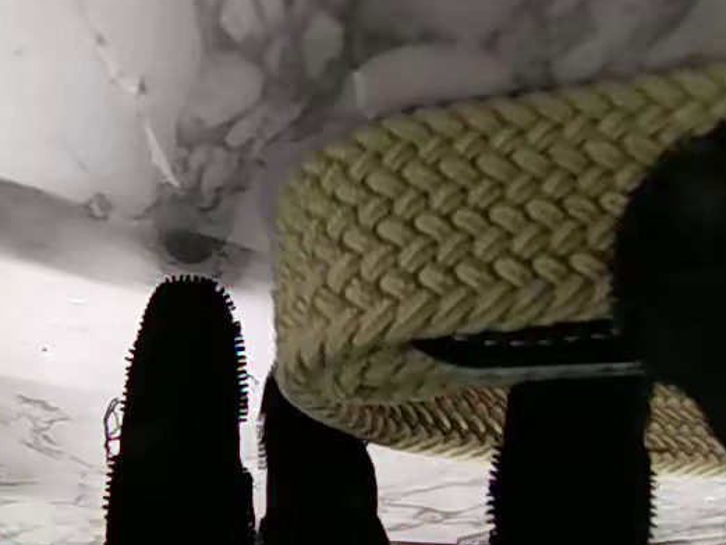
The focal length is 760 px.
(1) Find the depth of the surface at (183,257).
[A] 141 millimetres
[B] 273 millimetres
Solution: [A]
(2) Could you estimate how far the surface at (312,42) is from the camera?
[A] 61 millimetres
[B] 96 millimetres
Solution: [B]
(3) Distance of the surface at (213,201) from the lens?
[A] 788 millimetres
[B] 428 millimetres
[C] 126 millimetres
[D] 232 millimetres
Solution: [C]
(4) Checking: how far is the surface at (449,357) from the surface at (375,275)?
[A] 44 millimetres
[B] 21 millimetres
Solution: [B]
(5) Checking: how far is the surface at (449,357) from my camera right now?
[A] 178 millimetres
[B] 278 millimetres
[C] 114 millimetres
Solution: [C]
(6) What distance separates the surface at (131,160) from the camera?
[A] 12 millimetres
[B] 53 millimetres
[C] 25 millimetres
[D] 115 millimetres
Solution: [D]
